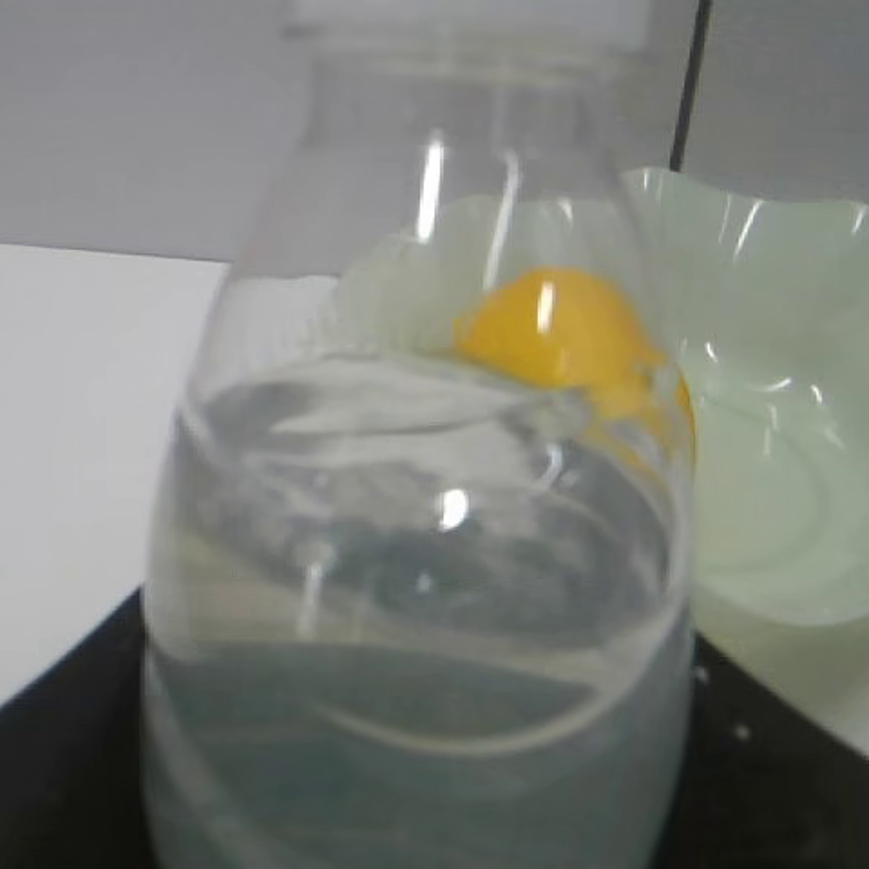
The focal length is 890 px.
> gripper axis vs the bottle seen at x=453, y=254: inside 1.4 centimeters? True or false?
False
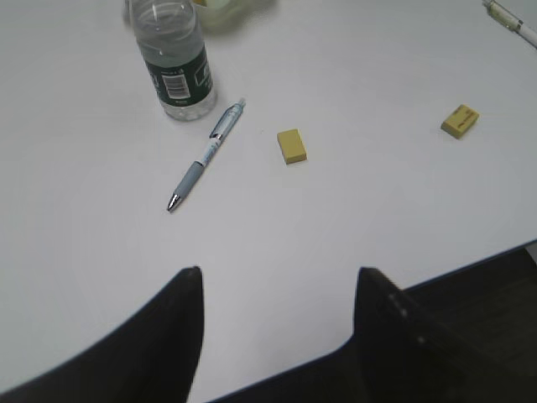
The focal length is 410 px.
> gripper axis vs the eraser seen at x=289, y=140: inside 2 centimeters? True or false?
False
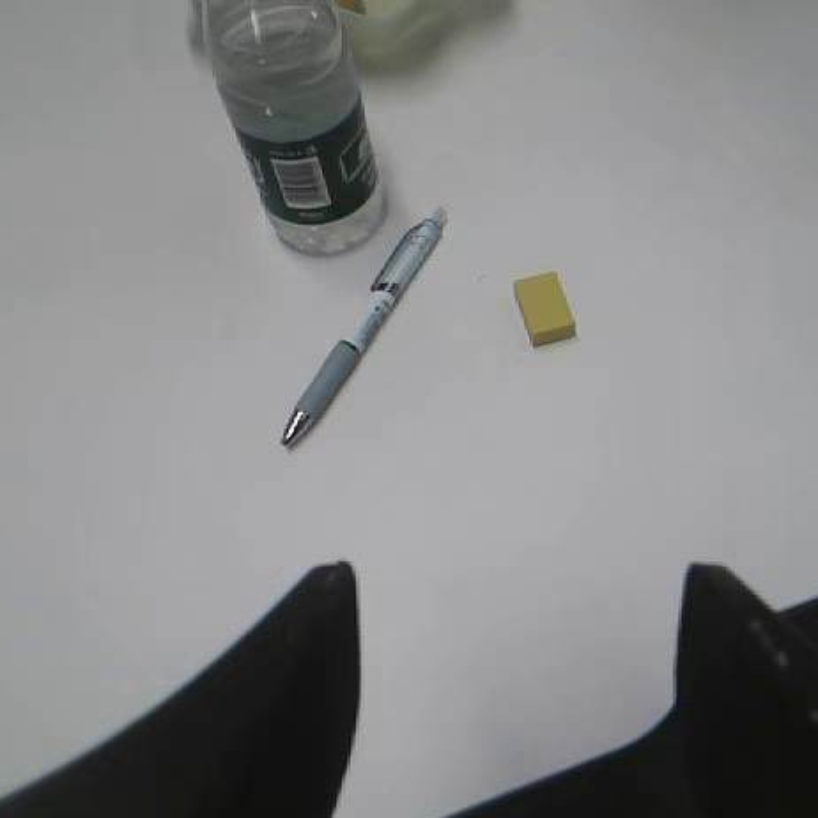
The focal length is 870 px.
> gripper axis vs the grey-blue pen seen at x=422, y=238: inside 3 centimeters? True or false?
False
